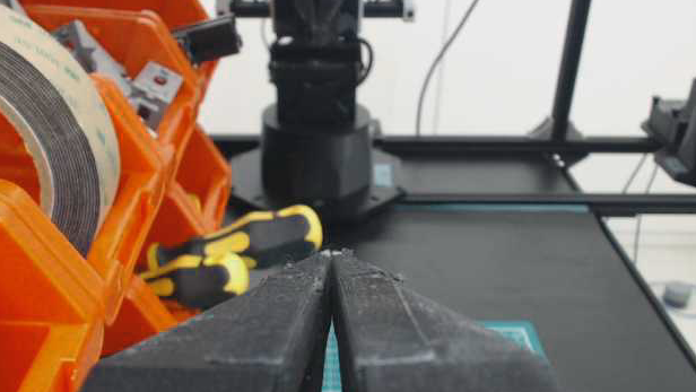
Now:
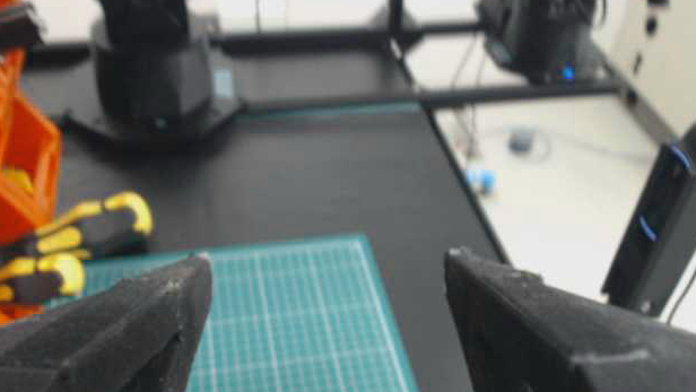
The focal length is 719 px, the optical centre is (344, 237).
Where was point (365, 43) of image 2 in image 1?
[526, 155]
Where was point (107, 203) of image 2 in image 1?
[280, 212]
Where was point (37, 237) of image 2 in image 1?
[204, 241]
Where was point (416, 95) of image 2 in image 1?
[583, 197]
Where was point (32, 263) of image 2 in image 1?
[197, 259]
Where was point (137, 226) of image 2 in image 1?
[307, 237]
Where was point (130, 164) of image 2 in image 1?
hidden
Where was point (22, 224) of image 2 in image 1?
[189, 231]
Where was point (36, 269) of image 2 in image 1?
[202, 264]
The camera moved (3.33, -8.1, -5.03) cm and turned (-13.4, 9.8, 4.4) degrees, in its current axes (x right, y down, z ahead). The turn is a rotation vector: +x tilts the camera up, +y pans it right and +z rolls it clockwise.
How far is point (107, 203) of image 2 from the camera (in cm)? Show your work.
Same point in image 1: (280, 212)
Lens distortion: small
Without the rotation = (280, 212) rotated by (13.4, -9.8, -4.4) degrees = (139, 46)
Parallax in y = 46 - 203 = -157 px
Pixels from centre = 46 - 237 = -191 px
Depth = (focal length × move down - pixels from centre × move ahead) / parallax = (719 × (-8.1) - (-191) × (-5.03)) / (-157) = (-5823.9 - 960.73) / (-157) = -6784.63 / (-157) = 43.2 cm
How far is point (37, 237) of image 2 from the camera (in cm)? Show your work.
Same point in image 1: (204, 241)
Lens distortion: small
Without the rotation = (204, 241) rotated by (13.4, -9.8, -4.4) degrees = (59, 82)
Parallax in y = 82 - 237 = -155 px
Pixels from centre = 82 - 237 = -155 px
Depth = (focal length × move down - pixels from centre × move ahead) / parallax = (719 × (-8.1) - (-155) × (-5.03)) / (-155) = (-5823.9 - 779.65) / (-155) = -6603.55 / (-155) = 42.6 cm
